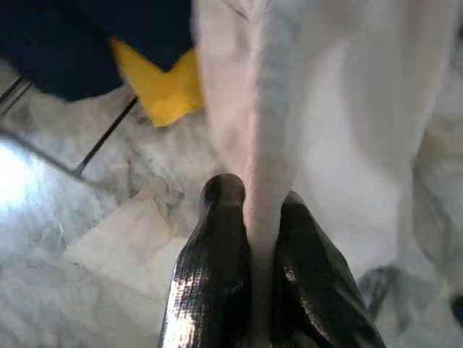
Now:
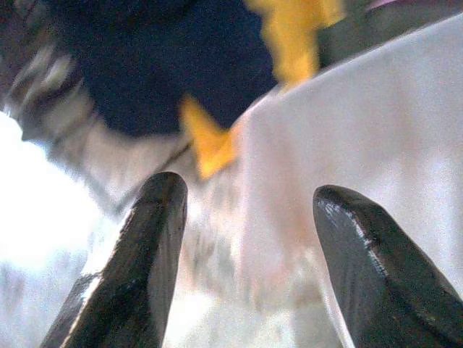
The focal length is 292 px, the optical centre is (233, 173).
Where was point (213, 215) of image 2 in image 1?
[178, 163]
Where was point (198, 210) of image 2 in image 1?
[161, 162]
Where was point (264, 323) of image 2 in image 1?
hidden
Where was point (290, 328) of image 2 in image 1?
hidden
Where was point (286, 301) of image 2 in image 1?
hidden
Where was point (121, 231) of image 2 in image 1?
on the gripper
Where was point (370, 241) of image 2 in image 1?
on the gripper
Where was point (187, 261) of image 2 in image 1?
[161, 214]
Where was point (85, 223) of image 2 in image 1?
[50, 200]
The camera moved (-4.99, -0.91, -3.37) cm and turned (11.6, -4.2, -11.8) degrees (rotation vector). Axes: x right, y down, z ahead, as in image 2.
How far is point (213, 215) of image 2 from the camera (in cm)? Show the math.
Same point in image 1: (178, 163)
Lens distortion: small
Corrected for the turn = (178, 163) rotated by (-11.6, 4.2, 11.8) degrees = (196, 213)
Shift in x = 196 - 213 = -17 px
Pixels from centre = 196 - 233 = -37 px
Depth = (focal length × move right - pixels from centre × move ahead) / shift = (292 × (-4.99) - (-37) × (-3.37)) / (-17) = (-1457.08 - 124.69) / (-17) = -1581.77 / (-17) = 93.0 cm
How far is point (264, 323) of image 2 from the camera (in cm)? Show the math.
Same point in image 1: hidden, so can't triangulate
Depth ≈ 69.7 cm
